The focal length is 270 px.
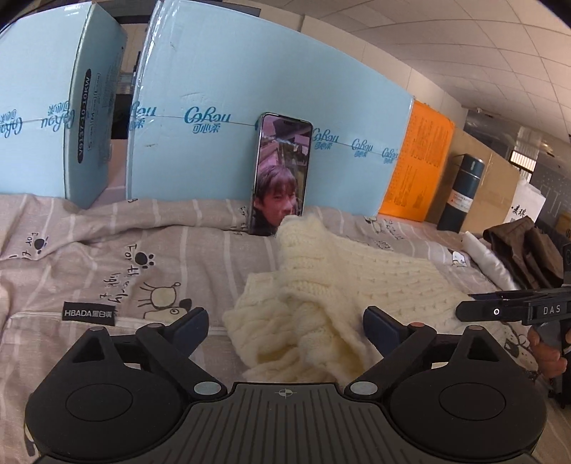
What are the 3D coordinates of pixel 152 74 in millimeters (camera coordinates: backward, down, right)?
(-204, -175, -137)

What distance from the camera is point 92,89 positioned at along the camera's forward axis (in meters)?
0.223

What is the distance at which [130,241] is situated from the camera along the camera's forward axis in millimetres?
231

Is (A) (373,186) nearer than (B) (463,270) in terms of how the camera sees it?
No

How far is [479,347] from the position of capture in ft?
0.239

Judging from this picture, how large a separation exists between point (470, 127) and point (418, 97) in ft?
6.179

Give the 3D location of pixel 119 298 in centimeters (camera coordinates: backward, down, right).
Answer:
(-17.7, 4.2, -13.2)

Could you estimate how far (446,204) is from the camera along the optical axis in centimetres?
60.3

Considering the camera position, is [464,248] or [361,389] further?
[464,248]

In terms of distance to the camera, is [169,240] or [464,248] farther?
[464,248]

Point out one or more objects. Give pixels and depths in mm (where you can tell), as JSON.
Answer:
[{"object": "orange board", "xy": [418, 160], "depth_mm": 554}, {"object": "bed sheet", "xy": [107, 271], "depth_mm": 199}, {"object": "long blue box", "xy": [286, 106], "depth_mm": 305}, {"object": "phone", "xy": [282, 171], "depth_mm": 320}, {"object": "dark blue flask", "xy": [460, 192], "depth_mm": 557}, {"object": "brown garment", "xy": [525, 249]}]

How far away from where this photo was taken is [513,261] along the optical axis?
35.8cm

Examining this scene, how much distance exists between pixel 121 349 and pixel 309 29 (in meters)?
4.531

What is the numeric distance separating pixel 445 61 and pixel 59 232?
4742 millimetres

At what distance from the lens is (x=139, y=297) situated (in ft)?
0.612

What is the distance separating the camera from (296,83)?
0.964 feet

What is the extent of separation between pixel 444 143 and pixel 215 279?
62.2cm

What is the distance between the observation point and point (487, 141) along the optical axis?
15.184 ft
